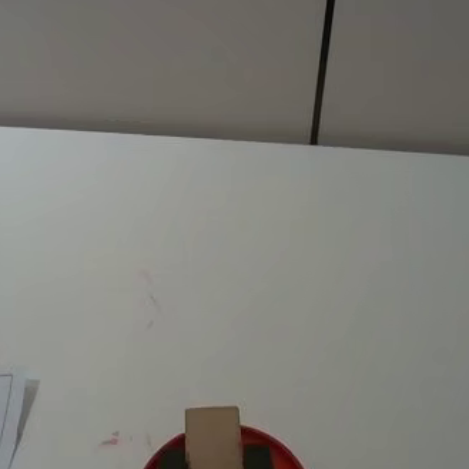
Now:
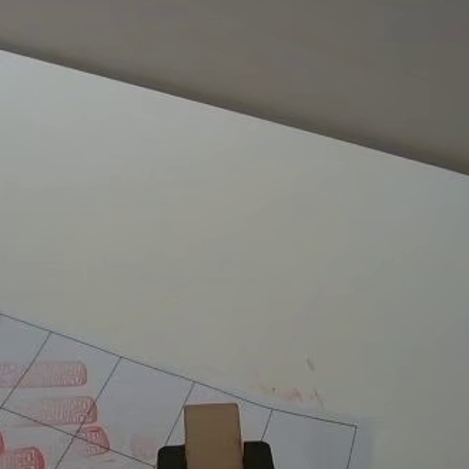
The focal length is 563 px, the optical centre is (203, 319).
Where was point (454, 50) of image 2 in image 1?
[106, 46]
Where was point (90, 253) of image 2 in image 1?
out of view
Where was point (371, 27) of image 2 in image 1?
[35, 40]
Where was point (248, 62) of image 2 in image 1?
out of view
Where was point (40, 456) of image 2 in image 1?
out of view
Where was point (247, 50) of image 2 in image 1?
out of view
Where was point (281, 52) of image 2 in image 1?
out of view
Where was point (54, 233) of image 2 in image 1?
out of view
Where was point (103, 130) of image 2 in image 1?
out of view
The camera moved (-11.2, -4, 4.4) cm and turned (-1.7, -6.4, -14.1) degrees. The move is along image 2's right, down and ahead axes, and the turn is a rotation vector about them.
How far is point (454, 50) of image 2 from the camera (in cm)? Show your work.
Same point in image 1: (106, 46)
Lens distortion: small
Corrected for the turn = (106, 46) rotated by (1.7, 6.4, 14.1) degrees = (240, 19)
Parallax in x = 240 - 454 = -214 px
Pixels from centre = 240 - 203 = 37 px
Depth = (focal length × move right - pixels from centre × move ahead) / parallax = (563 × (-11.2) - 37 × 4.4) / (-214) = (-6305.6 - 162.8) / (-214) = -6468.4 / (-214) = 30.2 cm
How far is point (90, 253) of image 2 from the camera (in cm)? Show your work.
Same point in image 1: out of view, so can't triangulate
Depth by eye ≈ 25.6 cm
